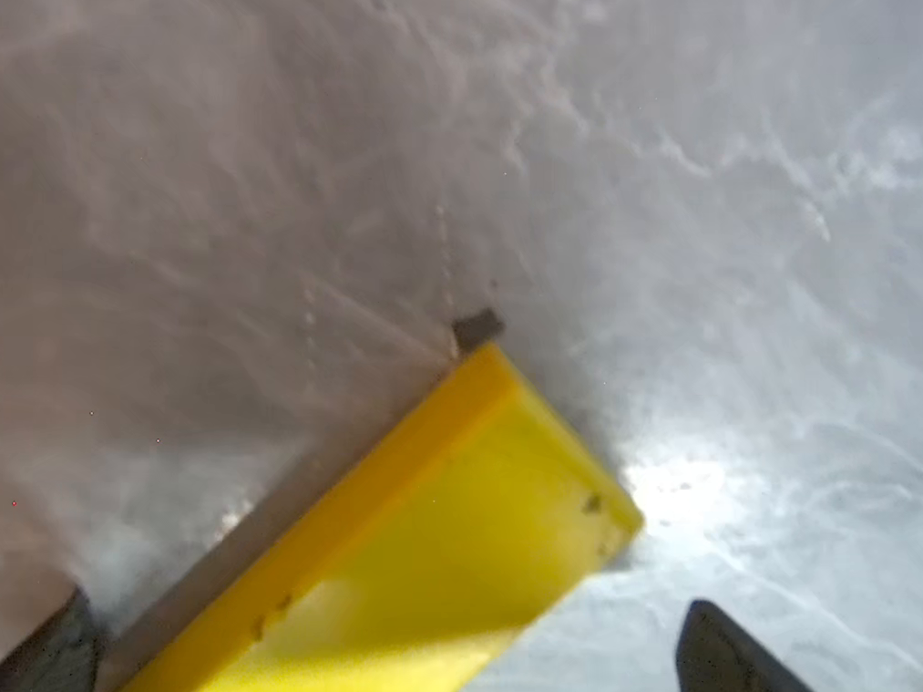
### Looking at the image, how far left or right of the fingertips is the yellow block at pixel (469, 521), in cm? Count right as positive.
1.0

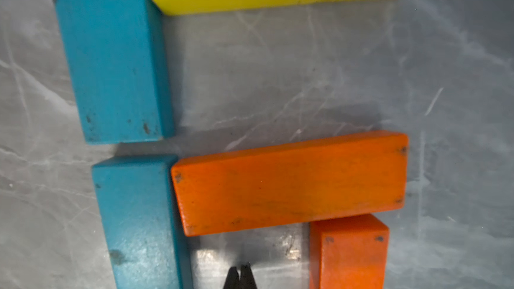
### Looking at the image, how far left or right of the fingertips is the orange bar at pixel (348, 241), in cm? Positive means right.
4.5

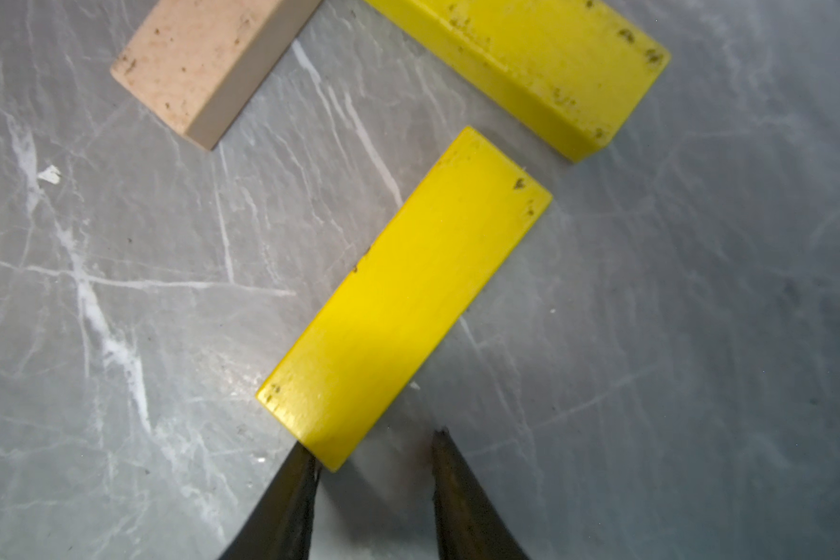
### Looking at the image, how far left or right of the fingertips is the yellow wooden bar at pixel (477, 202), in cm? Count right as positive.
2.7

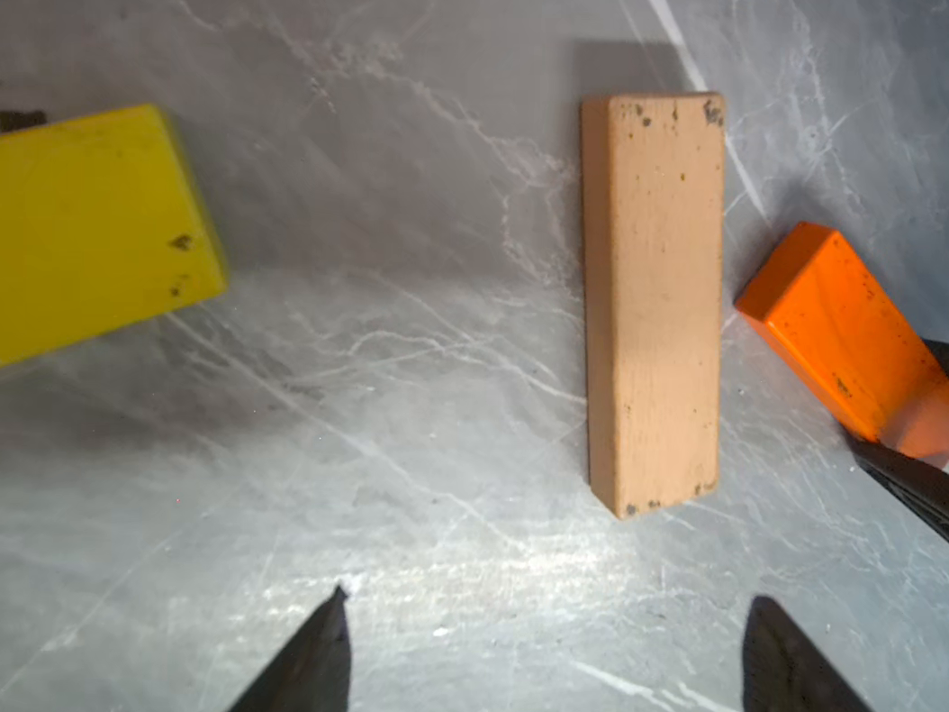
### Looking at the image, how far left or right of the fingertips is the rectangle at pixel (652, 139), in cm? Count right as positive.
2.1

